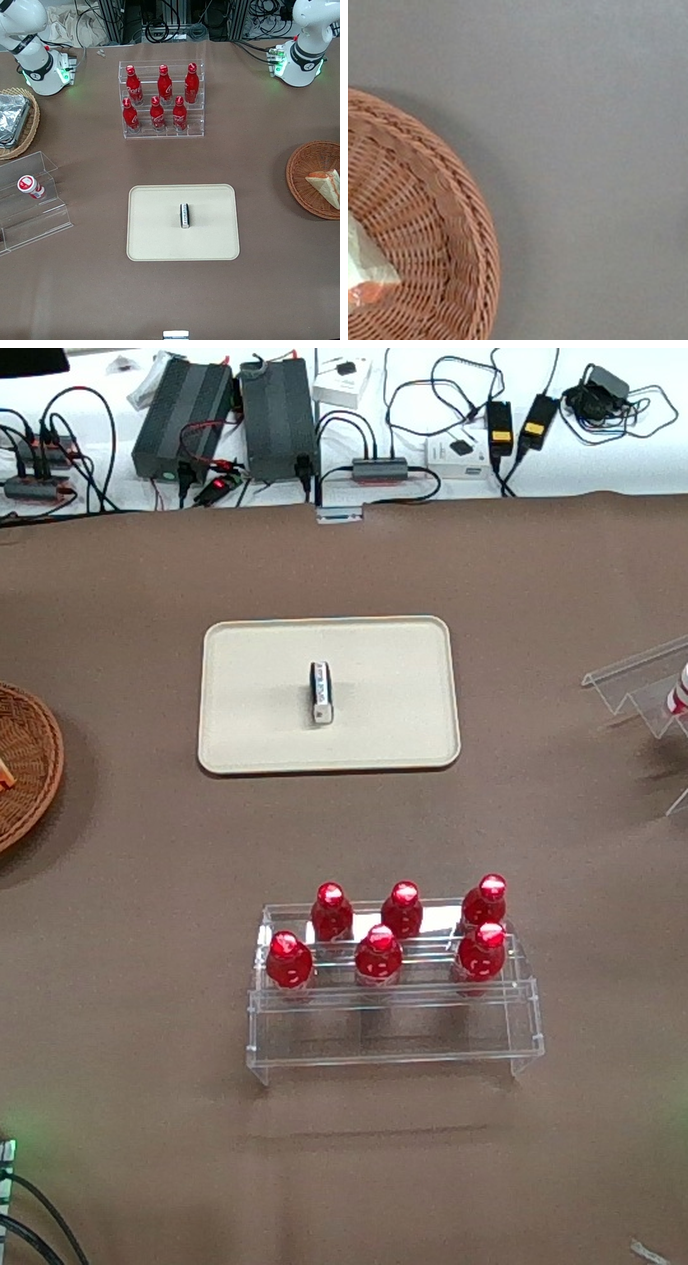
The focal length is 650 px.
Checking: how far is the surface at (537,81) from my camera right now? 51.9 cm
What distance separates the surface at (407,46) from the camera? 49.8 cm
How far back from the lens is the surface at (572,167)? 54.0 cm
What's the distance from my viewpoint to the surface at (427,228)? 52.1 cm
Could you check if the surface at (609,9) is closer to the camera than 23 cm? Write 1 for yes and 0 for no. 0
